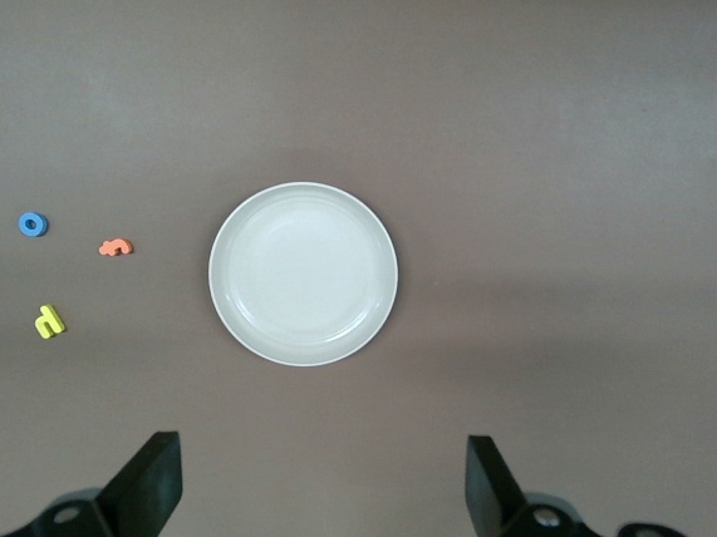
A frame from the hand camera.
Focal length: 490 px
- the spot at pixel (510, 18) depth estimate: 50 cm
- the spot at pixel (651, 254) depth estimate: 55 cm
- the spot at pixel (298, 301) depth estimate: 54 cm
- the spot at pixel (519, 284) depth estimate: 55 cm
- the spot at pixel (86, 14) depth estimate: 48 cm
